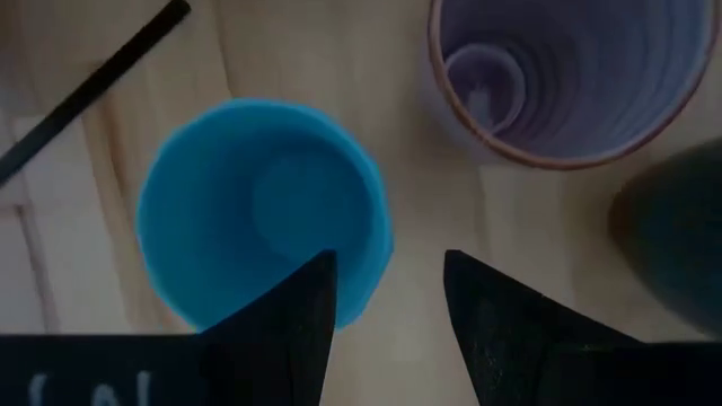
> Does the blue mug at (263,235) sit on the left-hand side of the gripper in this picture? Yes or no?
Yes.
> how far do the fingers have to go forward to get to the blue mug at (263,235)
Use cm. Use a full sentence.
Projected onto the approach axis, the distance from the fingertips to the blue mug at (263,235) comes to 9.4 centimetres.
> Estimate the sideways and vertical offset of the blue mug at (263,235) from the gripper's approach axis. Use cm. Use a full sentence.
The sideways and vertical offset from the gripper's axis to the blue mug at (263,235) is 6.8 centimetres to the left and 3.1 centimetres down.
